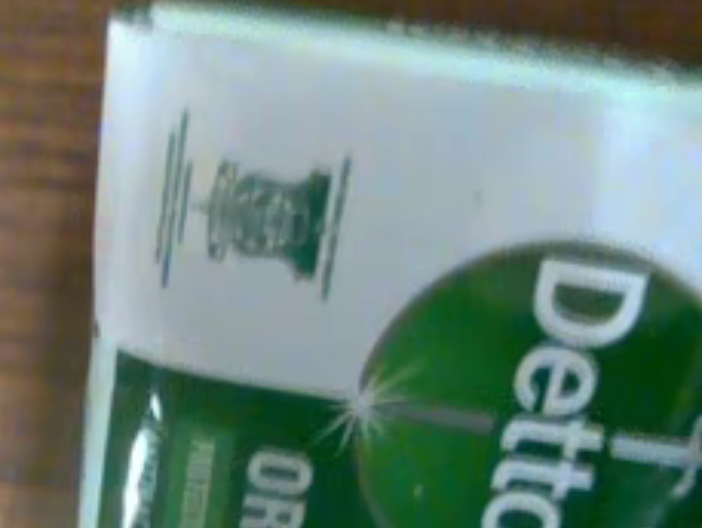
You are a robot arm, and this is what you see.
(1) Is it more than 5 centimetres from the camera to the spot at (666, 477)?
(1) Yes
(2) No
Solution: 1
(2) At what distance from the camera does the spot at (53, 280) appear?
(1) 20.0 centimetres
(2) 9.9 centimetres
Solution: 2
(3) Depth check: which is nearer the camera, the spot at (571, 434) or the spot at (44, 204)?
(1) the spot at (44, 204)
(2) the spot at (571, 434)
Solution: 2
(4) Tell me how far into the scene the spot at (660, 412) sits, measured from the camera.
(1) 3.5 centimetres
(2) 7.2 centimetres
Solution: 2
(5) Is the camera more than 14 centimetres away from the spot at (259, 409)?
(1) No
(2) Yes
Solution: 1
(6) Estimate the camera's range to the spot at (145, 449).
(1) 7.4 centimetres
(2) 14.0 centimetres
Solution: 1
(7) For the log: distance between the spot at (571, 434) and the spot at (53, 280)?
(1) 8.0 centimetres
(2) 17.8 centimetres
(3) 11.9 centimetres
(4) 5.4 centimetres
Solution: 4
